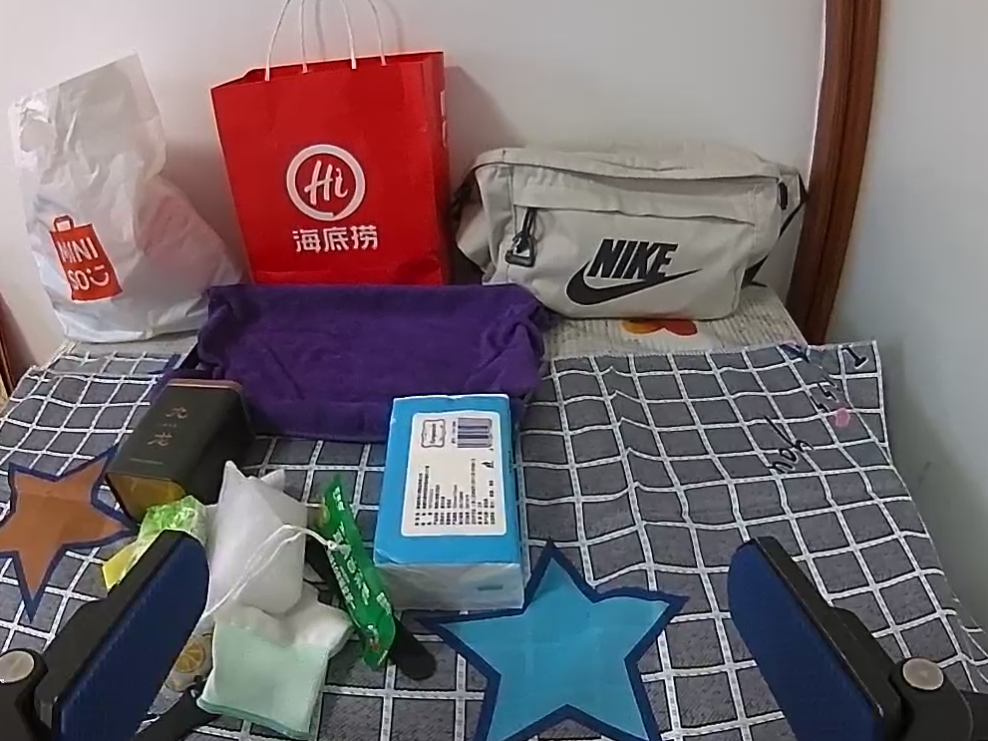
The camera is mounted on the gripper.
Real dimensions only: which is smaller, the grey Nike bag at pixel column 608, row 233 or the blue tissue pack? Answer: blue tissue pack
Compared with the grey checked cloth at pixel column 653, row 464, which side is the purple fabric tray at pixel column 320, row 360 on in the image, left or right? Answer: left
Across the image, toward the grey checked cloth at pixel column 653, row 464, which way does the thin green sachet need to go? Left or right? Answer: right
